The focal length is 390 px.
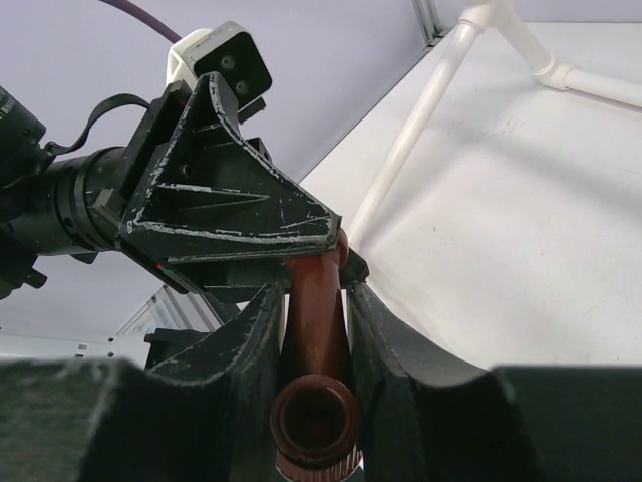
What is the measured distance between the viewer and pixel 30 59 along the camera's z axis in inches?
19.49

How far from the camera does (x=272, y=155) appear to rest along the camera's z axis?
0.742m

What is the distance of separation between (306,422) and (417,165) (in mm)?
560

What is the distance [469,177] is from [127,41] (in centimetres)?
51.7

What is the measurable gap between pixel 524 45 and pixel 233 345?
0.578m

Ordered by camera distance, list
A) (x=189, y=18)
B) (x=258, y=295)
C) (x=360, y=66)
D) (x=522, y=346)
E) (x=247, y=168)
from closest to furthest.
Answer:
(x=258, y=295) → (x=247, y=168) → (x=522, y=346) → (x=189, y=18) → (x=360, y=66)

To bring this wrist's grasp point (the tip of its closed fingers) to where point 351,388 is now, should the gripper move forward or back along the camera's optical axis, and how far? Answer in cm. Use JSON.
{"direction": "back", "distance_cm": 3.3}

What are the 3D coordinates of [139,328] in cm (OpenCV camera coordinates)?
(-33.0, 14.9, 70.4)

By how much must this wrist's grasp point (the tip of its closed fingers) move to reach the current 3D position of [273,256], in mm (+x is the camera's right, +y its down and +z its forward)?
(-17, -14, 1)

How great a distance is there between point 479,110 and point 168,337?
55.6 cm

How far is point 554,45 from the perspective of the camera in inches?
24.31

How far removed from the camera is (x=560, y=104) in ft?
1.785

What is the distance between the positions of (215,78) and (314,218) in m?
0.101

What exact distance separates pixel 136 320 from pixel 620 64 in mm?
870

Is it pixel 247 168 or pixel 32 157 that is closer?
pixel 247 168

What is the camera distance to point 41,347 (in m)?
0.392

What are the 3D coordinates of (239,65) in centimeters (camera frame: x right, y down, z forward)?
(-5.1, -11.1, 23.9)

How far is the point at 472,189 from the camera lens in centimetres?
53.4

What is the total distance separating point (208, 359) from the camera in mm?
77

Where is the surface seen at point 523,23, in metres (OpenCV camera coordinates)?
(0.248, -0.274, 0.477)

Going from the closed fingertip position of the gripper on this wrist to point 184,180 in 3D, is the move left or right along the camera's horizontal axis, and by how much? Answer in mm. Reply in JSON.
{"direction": "left", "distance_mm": 60}

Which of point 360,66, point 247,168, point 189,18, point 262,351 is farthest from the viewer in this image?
point 360,66

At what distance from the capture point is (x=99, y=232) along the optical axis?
206mm

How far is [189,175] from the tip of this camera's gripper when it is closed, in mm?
81

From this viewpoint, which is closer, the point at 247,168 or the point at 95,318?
the point at 247,168

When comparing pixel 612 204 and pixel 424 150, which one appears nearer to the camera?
pixel 612 204

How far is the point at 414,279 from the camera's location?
1.634 feet
